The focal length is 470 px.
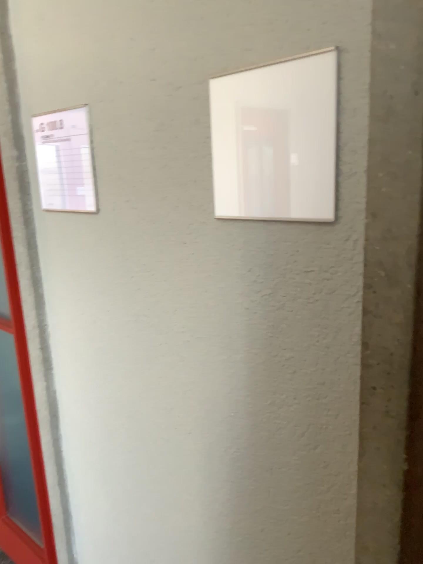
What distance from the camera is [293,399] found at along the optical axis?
0.73 meters

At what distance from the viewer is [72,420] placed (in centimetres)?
124

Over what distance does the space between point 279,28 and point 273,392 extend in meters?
0.53

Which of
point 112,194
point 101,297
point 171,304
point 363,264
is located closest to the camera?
point 363,264

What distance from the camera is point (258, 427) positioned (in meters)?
0.79

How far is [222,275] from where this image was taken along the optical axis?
777mm

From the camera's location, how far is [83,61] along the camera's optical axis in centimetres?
92

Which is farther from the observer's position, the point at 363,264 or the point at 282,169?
the point at 282,169

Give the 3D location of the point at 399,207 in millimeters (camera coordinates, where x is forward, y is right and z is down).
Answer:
(521, 210, -77)

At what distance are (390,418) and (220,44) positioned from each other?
0.57 meters

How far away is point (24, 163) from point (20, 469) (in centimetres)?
136

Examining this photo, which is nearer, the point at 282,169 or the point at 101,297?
the point at 282,169

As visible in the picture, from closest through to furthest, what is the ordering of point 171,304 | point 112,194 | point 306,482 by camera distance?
point 306,482 < point 171,304 < point 112,194

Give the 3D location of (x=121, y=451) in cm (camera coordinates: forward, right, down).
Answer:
(110, -21, 42)

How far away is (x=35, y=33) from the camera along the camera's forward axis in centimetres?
101

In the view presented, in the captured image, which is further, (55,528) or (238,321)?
(55,528)

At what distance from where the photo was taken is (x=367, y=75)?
530mm

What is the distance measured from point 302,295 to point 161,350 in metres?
0.36

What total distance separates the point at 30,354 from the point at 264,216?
991 mm

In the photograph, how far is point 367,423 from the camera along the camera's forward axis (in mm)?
604

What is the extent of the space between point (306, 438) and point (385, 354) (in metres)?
0.23

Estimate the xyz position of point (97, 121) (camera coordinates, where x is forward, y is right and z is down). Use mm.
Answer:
(927, -226, -307)

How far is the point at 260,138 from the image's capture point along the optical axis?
2.21ft
